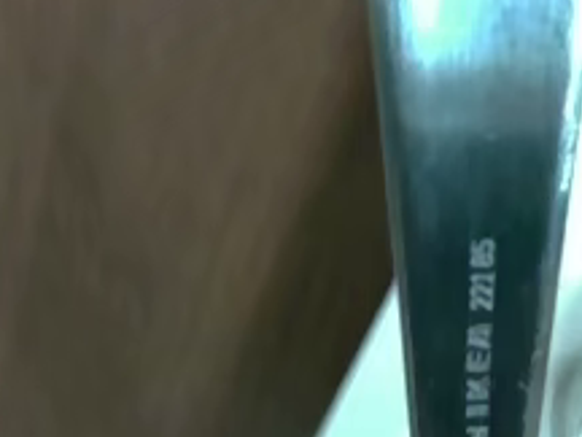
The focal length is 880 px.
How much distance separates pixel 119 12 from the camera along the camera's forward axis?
0.844 feet

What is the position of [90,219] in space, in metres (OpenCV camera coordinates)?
(-0.061, 0.001, 0.296)

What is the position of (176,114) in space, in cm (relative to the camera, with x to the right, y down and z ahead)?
(-3.1, -2.9, 26.5)

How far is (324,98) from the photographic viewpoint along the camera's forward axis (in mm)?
243

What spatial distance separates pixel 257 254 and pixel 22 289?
94mm

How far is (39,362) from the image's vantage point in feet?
1.11

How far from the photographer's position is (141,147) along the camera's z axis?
276mm

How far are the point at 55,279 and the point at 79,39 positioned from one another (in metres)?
0.09

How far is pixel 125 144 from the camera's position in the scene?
0.28m

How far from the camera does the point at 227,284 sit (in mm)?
287

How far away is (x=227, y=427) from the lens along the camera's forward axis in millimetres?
316

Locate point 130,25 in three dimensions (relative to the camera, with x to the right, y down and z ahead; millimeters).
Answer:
(-42, -52, 258)

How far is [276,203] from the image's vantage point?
265mm

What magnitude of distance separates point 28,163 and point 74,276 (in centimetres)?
4.1

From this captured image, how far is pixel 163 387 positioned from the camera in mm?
319
